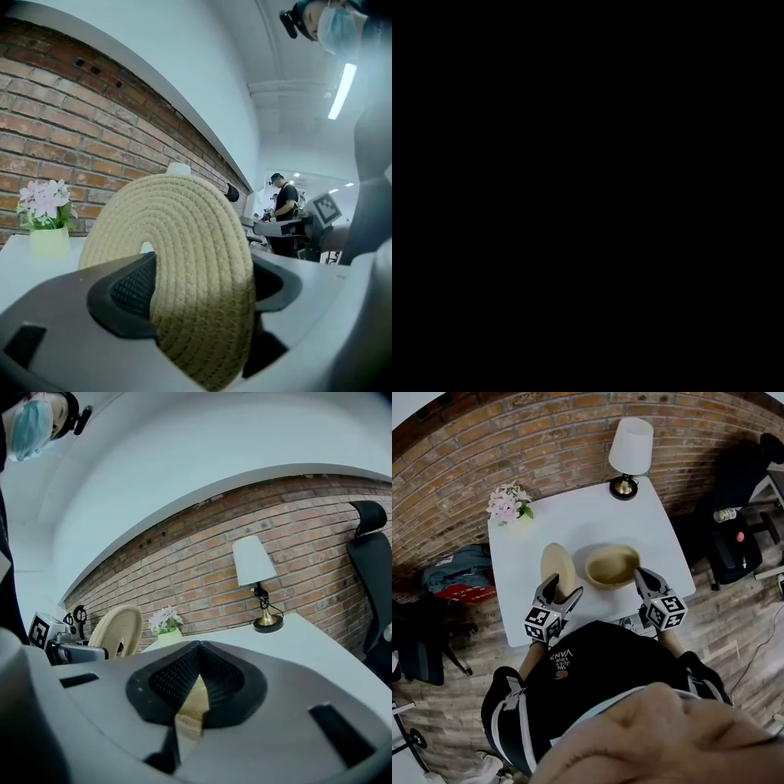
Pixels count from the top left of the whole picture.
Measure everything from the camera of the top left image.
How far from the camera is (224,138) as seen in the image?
863mm

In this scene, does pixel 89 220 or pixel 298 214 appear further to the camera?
pixel 89 220

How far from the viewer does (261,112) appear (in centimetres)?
206.7

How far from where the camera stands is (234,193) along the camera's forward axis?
1.168m

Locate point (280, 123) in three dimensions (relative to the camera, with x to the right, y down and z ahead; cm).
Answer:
(204.4, -174.5, 215.5)

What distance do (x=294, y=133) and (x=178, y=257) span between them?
3818 mm

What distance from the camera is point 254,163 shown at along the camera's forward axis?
7.347ft

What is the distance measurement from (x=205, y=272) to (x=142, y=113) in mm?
633

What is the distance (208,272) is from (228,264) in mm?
14

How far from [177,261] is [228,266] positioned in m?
0.035

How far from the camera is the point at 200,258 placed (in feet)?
0.236

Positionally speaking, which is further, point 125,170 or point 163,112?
point 163,112

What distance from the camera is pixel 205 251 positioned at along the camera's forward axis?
2.88 inches

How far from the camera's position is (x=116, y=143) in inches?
15.35

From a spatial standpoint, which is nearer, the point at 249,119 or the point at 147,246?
the point at 147,246

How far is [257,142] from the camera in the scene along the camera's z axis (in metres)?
2.243

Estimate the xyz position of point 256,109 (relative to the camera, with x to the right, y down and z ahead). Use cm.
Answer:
(126.0, -181.7, 192.2)

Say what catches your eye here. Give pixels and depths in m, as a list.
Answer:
- woven disc [185, 260]: 0.075 m
